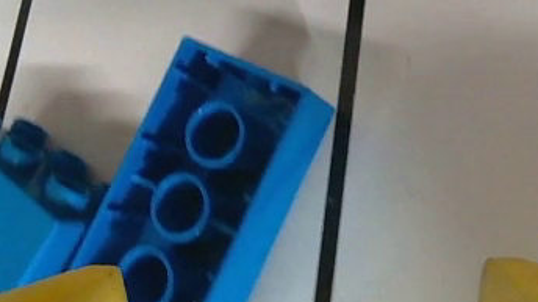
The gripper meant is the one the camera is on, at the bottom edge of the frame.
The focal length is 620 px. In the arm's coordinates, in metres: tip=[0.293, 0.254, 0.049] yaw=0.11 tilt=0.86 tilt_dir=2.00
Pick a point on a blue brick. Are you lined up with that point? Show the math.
Blue brick: at (211, 172)
Spot straight below the gripper: (363, 292)
Gap right in the image: about -0.026 m
Gap up in the image: about 0.024 m
Image right, in the arm's axes = (cos(yaw), sin(yaw)) = (cos(0.11), sin(0.11)) = (0.994, 0.110)
Image up, in the arm's axes = (-sin(yaw), cos(yaw)) = (-0.110, 0.994)
Move = gap right * image right + gap up * image up = -0.026 * (0.994, 0.110) + 0.024 * (-0.110, 0.994) = (-0.028, 0.021) m
Goal = tip + move = (0.293, 0.254) + (-0.028, 0.021) = (0.265, 0.275) m
Length of the move = sqrt((-0.028)^2 + 0.021^2) = 0.035 m
Lined up (within 0.02 m)? 0.035 >= 0.02, so no
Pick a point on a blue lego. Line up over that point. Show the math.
Blue lego: at (10, 202)
Spot straight below the gripper: (363, 292)
Gap right in the image: about -0.064 m
Gap up in the image: about 0.018 m
Image right, in the arm's axes = (cos(yaw), sin(yaw)) = (cos(0.11), sin(0.11)) = (0.994, 0.110)
Image up, in the arm's axes = (-sin(yaw), cos(yaw)) = (-0.110, 0.994)
Move = gap right * image right + gap up * image up = -0.064 * (0.994, 0.110) + 0.018 * (-0.110, 0.994) = (-0.066, 0.011) m
Goal = tip + move = (0.293, 0.254) + (-0.066, 0.011) = (0.227, 0.265) m
Length of the move = sqrt((-0.066)^2 + 0.011^2) = 0.067 m
Lined up before the move (within 0.02 m)? 0.067 >= 0.02, so no
